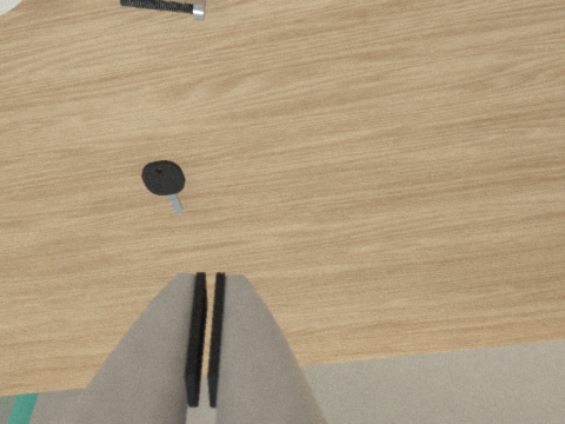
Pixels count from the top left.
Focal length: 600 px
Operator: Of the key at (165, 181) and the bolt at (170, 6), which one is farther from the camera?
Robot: I think the key.
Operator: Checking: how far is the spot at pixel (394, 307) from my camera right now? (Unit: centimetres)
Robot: Approximately 51.4 centimetres.
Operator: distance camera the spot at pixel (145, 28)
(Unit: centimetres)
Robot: 33.5 centimetres from the camera.
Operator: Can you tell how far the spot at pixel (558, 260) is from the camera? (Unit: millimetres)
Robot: About 472 millimetres.
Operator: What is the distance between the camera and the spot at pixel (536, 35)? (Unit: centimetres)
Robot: I'd estimate 34.0 centimetres.
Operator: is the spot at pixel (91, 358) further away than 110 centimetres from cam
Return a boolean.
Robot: false
